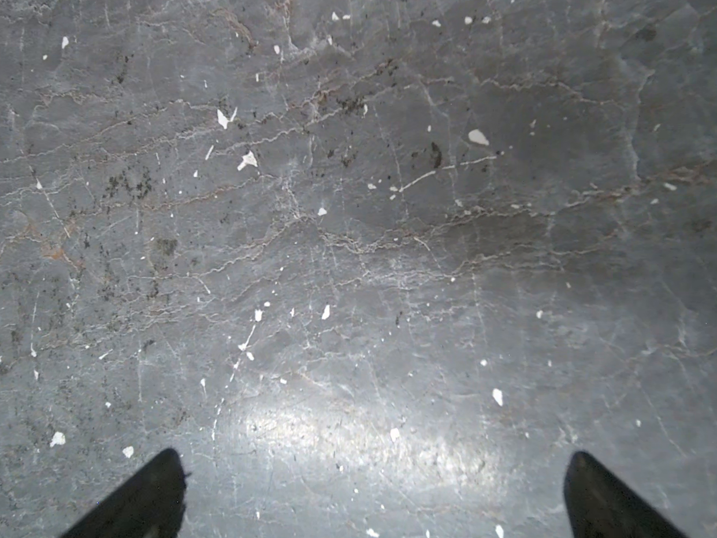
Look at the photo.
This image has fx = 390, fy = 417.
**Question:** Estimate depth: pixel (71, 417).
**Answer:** 9.7 inches

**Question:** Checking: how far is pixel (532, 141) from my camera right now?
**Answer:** 6.1 inches

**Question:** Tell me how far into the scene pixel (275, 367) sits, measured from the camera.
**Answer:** 7.9 inches

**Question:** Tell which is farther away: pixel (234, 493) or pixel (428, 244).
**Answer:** Pixel (234, 493)

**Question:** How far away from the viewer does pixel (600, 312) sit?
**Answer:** 6.1 inches

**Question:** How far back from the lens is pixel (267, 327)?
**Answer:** 7.9 inches

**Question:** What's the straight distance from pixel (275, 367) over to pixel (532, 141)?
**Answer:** 6.1 inches

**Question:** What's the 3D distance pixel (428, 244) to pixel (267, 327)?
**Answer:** 3.5 inches

